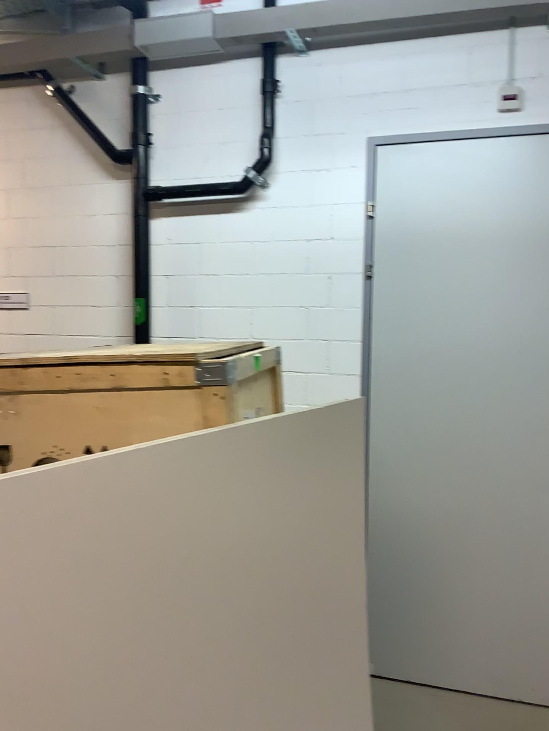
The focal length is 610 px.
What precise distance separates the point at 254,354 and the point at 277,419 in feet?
0.71

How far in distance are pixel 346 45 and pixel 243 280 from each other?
109cm

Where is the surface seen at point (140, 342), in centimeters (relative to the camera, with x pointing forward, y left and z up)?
(287, 63, 7)

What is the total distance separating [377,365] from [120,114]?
1715mm

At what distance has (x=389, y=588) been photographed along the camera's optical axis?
2648 mm

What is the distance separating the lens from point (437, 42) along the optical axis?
2.48 meters

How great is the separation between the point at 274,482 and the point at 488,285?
160cm

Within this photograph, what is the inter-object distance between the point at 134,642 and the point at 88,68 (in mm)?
2656

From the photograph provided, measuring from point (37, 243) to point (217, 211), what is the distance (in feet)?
3.26

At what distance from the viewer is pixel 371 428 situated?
8.61 feet

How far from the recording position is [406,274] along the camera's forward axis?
8.38 ft

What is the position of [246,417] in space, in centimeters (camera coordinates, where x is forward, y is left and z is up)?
(130, 6, -13)

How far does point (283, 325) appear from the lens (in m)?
2.73

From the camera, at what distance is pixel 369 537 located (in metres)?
2.66

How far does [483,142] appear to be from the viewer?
244 centimetres

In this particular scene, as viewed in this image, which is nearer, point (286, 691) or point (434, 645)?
point (286, 691)

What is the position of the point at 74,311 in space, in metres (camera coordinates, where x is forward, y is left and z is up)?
(3.03, 0.99, 0.23)

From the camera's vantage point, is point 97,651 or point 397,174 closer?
point 97,651

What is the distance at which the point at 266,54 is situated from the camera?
8.81 feet

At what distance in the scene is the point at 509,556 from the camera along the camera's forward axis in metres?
2.49

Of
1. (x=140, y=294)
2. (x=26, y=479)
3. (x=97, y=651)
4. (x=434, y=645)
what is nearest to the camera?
(x=26, y=479)

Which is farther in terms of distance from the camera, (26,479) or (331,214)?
(331,214)

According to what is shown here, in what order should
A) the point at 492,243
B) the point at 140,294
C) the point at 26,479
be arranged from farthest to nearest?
the point at 140,294
the point at 492,243
the point at 26,479
